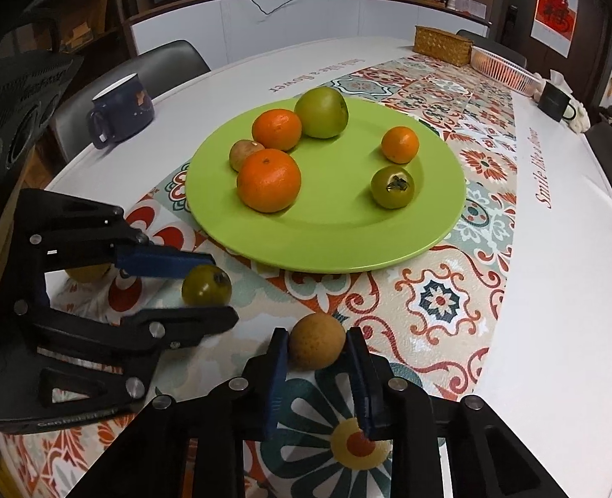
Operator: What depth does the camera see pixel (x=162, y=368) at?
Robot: Somewhere near 11.9 cm.
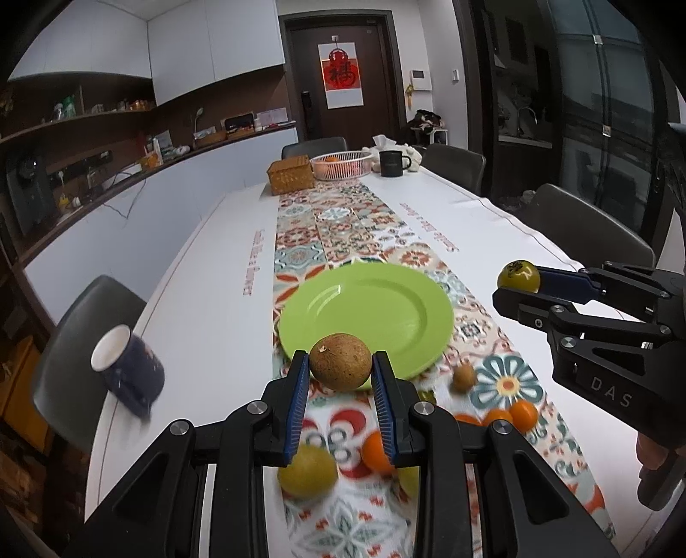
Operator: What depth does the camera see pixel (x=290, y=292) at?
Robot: Somewhere near 41.3 cm.
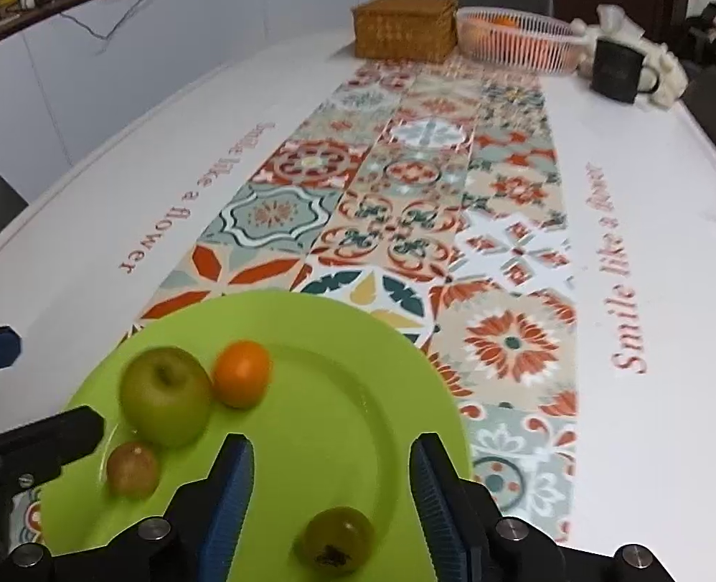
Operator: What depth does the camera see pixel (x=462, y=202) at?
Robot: Somewhere near 36.3 cm.
